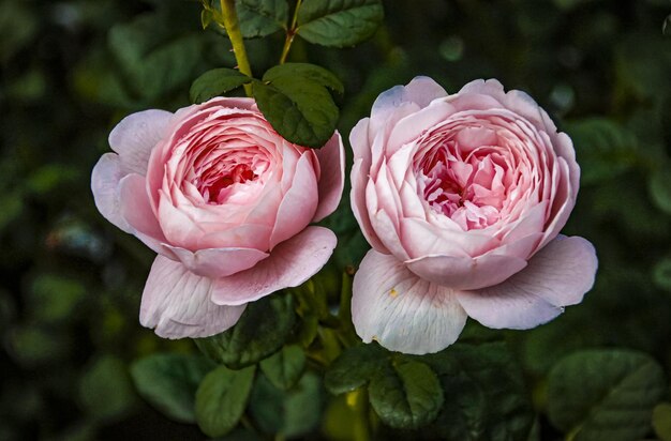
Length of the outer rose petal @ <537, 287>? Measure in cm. The estimated length of the outer rose petal @ <537, 287> is 4.6 centimetres.
